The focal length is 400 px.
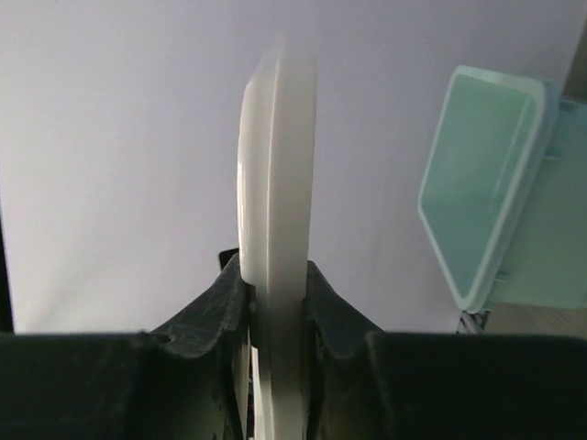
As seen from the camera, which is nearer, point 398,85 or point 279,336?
point 279,336

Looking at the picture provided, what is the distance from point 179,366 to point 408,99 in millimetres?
660

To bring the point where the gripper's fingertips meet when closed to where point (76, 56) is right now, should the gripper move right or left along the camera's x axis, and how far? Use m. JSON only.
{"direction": "left", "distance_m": 0.374}

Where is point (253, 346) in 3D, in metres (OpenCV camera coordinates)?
(-0.012, 0.038, 0.120)

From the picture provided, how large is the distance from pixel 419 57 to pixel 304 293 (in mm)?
609

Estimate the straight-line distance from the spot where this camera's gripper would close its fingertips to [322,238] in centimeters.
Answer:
58.4

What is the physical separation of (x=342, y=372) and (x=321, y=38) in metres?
0.654

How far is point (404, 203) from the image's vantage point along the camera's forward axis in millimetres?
692

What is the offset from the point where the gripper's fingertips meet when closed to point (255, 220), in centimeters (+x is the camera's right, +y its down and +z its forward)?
(-0.4, -1.7, -3.7)

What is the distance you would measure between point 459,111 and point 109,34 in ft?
1.899

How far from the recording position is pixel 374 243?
0.721 meters

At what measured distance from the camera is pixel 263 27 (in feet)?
2.083

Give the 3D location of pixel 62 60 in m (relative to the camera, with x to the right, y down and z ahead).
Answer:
(-0.408, -0.282, 0.688)

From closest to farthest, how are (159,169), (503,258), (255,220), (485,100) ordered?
1. (255,220)
2. (503,258)
3. (485,100)
4. (159,169)

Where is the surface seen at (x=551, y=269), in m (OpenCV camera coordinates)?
(0.228, 0.043, 0.352)

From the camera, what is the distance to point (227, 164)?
0.711m

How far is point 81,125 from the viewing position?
0.721 meters

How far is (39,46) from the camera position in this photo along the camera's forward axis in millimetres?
685

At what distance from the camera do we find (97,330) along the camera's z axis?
861mm

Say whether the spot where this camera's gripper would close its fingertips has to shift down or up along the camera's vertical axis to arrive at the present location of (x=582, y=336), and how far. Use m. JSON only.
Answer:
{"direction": "down", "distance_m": 0.106}

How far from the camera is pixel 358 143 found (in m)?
0.671

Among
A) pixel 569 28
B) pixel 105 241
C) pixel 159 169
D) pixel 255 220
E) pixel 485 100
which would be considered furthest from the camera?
pixel 105 241

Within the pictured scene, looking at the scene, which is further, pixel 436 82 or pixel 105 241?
pixel 105 241

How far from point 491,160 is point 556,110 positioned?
0.985 feet

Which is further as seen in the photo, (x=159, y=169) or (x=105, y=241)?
(x=105, y=241)

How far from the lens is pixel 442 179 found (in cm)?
59.1

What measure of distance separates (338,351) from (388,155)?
0.639 meters
